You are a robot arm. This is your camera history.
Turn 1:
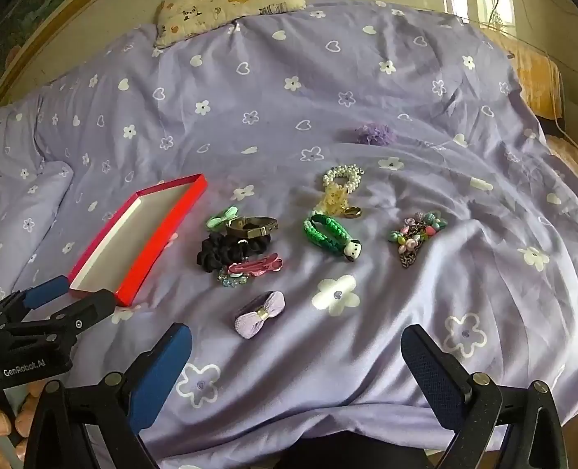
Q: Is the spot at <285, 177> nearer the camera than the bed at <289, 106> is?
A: yes
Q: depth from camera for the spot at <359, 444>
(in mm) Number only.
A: 121
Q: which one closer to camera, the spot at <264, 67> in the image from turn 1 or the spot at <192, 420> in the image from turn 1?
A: spot at <192, 420> in the image from turn 1
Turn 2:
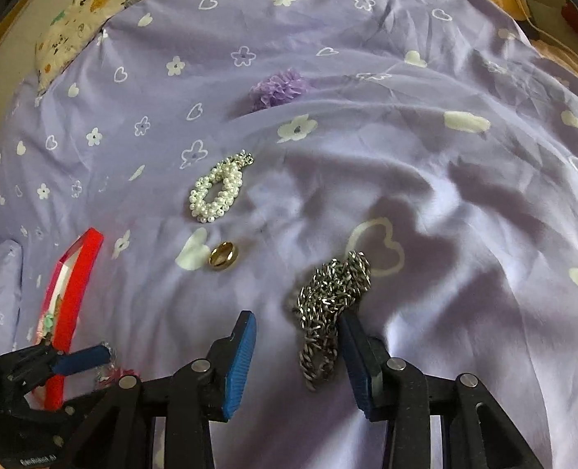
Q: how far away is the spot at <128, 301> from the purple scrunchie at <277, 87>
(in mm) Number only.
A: 281
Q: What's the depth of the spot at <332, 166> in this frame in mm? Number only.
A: 172
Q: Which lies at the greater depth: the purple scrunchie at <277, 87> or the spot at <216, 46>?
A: spot at <216, 46>
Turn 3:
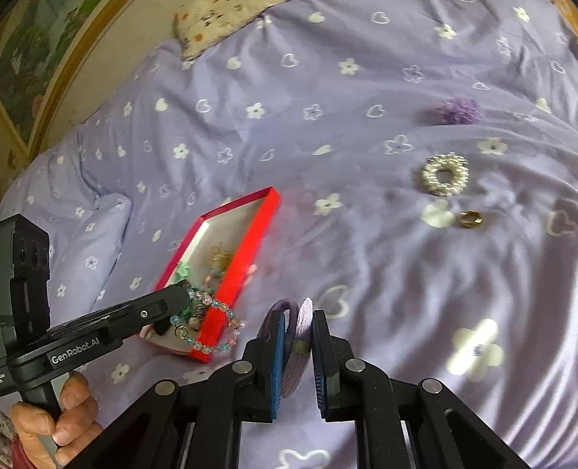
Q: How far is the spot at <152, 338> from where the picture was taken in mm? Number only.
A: 344
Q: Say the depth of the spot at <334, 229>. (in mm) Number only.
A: 295
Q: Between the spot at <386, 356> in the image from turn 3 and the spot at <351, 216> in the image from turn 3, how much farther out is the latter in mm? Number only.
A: 140
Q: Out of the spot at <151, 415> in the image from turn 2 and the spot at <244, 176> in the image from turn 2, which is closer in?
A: spot at <151, 415> in the image from turn 2
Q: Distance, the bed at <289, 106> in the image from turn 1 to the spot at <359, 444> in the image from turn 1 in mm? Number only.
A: 660
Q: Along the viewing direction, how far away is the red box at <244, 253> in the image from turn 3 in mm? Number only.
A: 332
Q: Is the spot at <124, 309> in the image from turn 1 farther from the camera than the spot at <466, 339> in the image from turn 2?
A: yes
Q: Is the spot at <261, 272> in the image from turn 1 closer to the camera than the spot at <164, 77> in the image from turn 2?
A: yes
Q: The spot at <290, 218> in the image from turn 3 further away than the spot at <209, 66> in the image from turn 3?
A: no
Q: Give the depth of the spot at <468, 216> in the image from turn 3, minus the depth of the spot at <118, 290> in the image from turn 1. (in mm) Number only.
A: -60
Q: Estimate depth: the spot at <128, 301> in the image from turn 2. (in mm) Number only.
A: 200
